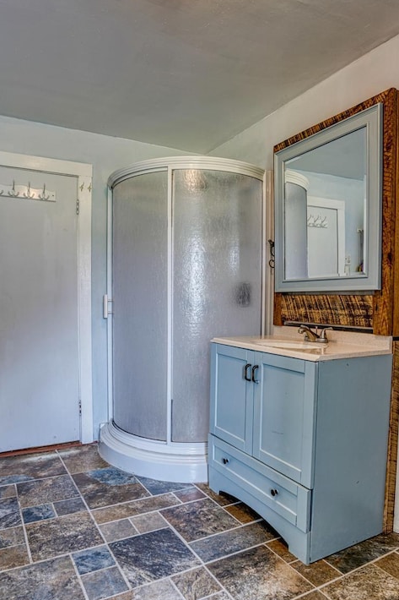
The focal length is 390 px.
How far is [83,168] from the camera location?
2912 millimetres

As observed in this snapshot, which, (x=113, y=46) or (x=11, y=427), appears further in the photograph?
(x=11, y=427)

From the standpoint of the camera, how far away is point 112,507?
78.9 inches

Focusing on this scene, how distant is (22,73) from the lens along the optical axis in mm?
2174

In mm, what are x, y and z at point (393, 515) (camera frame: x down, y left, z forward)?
(1018, -915, 1834)

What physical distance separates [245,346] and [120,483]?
3.80 feet

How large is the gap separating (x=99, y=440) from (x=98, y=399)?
0.32 meters

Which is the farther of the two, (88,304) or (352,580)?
(88,304)

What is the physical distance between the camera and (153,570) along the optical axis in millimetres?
1511

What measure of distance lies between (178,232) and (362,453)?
157 cm

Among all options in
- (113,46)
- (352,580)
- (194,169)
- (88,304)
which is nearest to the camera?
(352,580)

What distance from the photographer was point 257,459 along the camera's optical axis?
6.15 ft

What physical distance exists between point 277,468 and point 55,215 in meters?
2.24

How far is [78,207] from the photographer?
2.90 meters

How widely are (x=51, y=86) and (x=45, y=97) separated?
16 centimetres

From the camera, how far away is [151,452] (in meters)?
2.43

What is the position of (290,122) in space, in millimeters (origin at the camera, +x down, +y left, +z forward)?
(-1085, -558, 2527)

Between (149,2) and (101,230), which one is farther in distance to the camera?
(101,230)

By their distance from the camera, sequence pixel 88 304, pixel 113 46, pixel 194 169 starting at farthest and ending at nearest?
pixel 88 304, pixel 194 169, pixel 113 46

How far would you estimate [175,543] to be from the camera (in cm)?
170

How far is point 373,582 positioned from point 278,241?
1808 millimetres

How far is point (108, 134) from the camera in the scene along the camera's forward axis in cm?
302

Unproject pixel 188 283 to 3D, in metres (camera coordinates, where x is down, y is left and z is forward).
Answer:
(-0.10, 0.07, 2.46)
